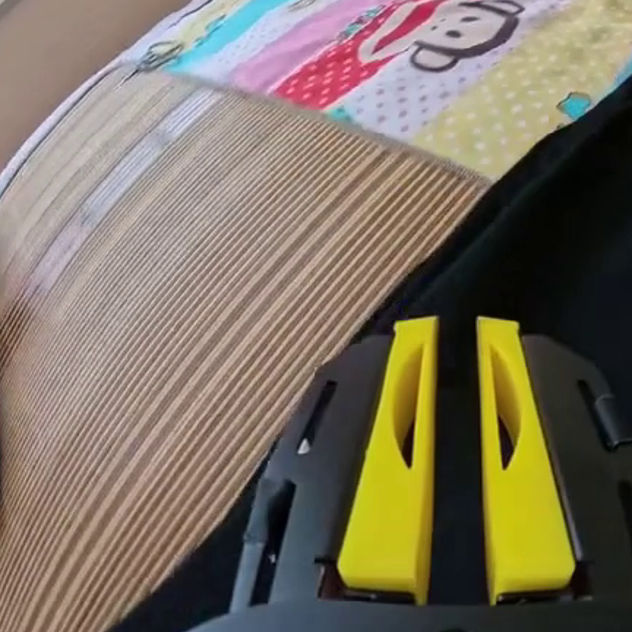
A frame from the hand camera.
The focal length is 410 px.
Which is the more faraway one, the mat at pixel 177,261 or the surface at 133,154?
The more distant is the surface at 133,154.
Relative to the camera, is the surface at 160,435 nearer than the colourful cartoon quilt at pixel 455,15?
yes
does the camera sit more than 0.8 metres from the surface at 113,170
no
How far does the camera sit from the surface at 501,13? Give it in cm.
Estimated at 40.4 centimetres.
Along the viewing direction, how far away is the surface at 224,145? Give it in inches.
17.7 inches.
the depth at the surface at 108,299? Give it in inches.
Looks like 16.6 inches.
